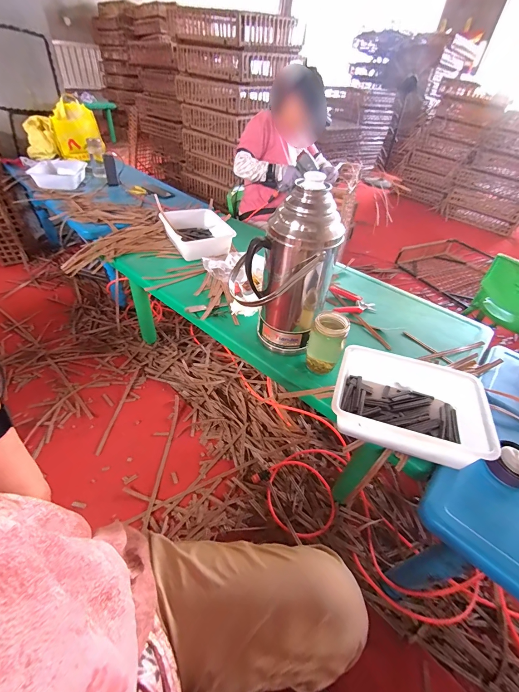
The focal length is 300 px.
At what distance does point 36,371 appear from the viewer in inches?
49.50

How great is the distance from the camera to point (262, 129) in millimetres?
1444

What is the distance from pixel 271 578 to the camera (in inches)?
15.61

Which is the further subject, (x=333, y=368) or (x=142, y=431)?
(x=142, y=431)

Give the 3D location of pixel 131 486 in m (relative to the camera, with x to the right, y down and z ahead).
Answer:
(-0.408, 0.448, 0.963)

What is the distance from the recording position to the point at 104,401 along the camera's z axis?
1.185 m

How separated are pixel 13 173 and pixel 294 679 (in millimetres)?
2109

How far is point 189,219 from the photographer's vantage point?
47.87 inches

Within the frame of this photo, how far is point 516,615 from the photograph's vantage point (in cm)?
89.4

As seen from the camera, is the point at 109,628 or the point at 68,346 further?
the point at 68,346

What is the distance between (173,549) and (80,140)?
2185 mm

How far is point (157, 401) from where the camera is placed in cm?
120.7

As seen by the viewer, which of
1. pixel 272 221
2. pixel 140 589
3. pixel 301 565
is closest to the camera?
pixel 140 589

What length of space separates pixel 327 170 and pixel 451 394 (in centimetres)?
130.5

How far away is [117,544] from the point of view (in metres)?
0.406

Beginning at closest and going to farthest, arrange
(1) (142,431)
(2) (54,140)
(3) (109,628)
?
(3) (109,628) < (1) (142,431) < (2) (54,140)

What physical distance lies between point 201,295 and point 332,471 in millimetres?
782

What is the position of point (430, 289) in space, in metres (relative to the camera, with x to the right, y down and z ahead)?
(1.265, -0.422, 2.244)

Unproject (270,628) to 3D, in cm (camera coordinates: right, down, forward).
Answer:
(1.3, 34.5, 37.0)

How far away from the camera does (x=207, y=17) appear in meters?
1.834

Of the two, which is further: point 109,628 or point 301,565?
point 301,565

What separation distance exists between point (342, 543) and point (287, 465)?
0.274 metres

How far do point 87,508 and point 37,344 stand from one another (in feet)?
2.727
